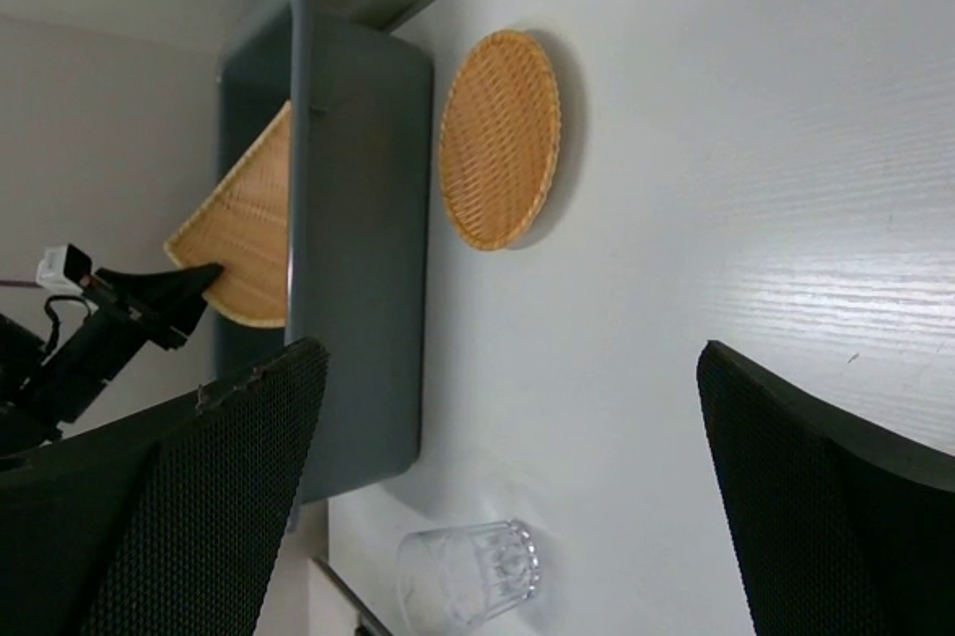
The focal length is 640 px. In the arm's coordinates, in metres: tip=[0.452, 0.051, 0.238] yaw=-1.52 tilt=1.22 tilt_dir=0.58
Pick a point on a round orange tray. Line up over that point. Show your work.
Round orange tray: pixel (500, 135)
Going straight down, the gripper lands at: (928, 335)
Gap right in the image ≈ -0.317 m
Gap up in the image ≈ 0.159 m
Image right, in the arm's axes = (cos(yaw), sin(yaw)) = (cos(-1.52), sin(-1.52)) = (0.051, -0.999)
Image up, in the arm's axes = (-sin(yaw), cos(yaw)) = (0.999, 0.051)
Move = gap right × image right + gap up × image up = -0.317 × (0.051, -0.999) + 0.159 × (0.999, 0.051) = (0.143, 0.325) m
Target = tip + move = (0.452, 0.051) + (0.143, 0.325) = (0.595, 0.376) m
Length of the move = √(0.143² + 0.325²) = 0.355 m
Lined up before moving (within 0.02 m)? 0.355 ≥ 0.02, so no
